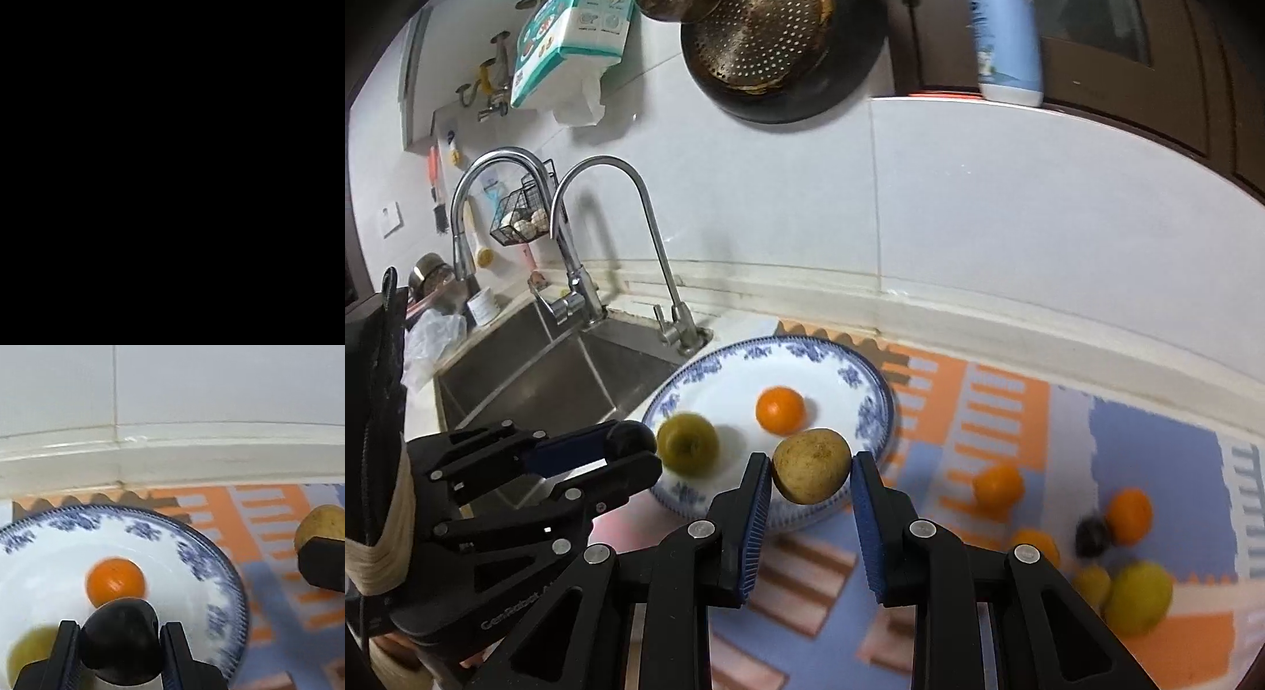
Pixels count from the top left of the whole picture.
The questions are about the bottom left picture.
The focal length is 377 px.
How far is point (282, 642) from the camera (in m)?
0.232
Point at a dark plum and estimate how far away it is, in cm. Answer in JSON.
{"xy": [121, 642], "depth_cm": 10.7}
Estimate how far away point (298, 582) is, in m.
0.275
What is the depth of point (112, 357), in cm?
31.6
